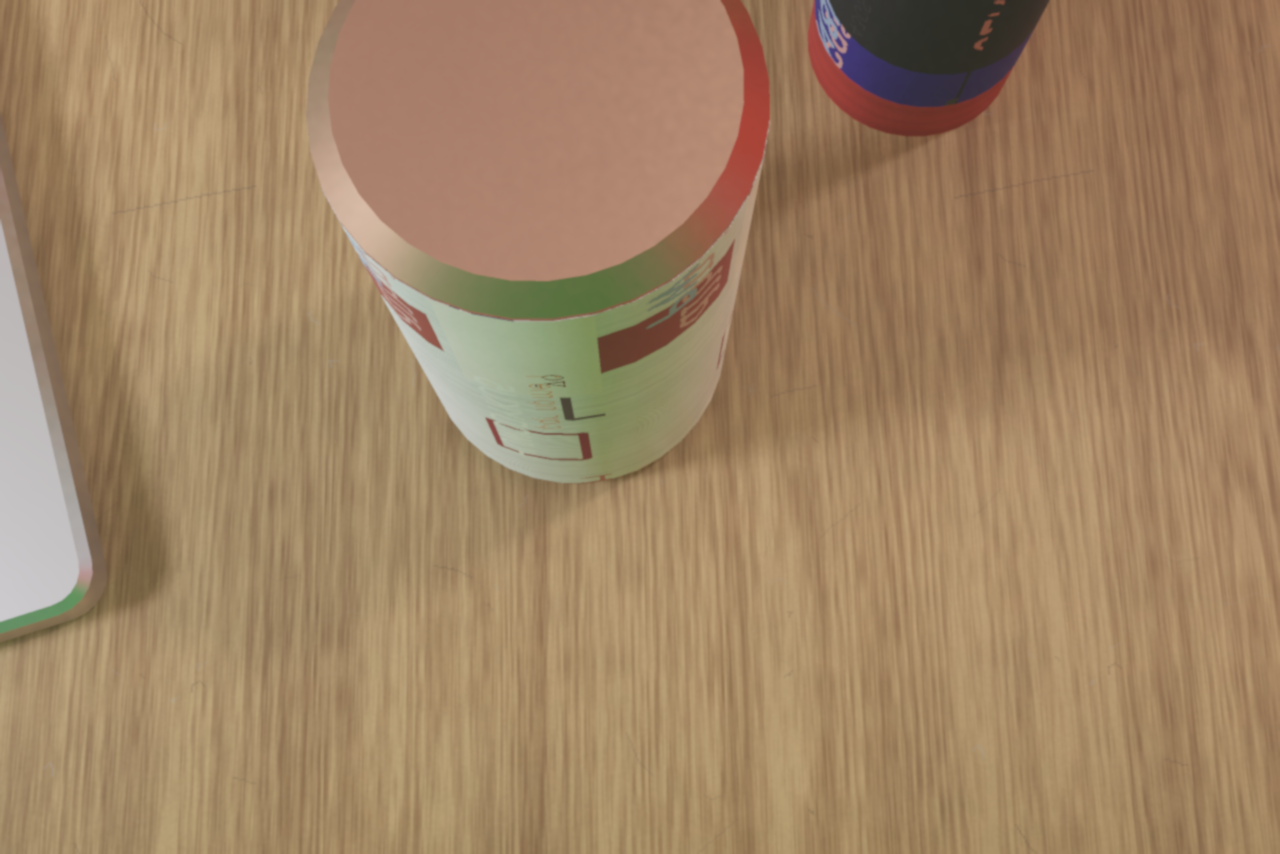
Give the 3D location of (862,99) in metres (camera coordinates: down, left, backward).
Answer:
(-0.075, -0.051, -0.310)

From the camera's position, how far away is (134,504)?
0.981ft

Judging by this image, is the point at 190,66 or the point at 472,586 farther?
the point at 190,66

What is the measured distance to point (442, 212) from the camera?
0.184 m

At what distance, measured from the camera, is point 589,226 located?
0.184 m

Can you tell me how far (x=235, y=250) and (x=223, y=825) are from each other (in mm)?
128

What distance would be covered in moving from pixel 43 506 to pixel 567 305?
0.158 meters

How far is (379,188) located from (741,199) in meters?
0.050

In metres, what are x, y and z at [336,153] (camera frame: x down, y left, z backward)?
(-0.038, 0.042, -0.187)

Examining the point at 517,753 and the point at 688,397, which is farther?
the point at 517,753

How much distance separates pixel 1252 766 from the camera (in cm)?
28.5

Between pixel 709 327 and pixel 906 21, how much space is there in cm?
8.9

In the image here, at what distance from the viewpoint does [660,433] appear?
10.77 inches

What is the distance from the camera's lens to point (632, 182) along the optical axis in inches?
7.30

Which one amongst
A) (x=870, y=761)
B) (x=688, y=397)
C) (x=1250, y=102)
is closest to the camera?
(x=688, y=397)

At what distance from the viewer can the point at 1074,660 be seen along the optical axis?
0.290 metres

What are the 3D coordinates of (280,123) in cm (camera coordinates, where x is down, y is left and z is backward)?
(-7.2, 8.5, -32.1)

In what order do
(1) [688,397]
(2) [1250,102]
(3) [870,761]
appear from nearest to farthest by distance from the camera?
1. (1) [688,397]
2. (3) [870,761]
3. (2) [1250,102]

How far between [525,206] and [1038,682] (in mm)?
168

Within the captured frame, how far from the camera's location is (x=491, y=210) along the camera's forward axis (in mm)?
185

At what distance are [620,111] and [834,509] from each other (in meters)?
0.134

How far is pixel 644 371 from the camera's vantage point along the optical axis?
0.223 metres

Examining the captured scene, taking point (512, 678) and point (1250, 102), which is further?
point (1250, 102)
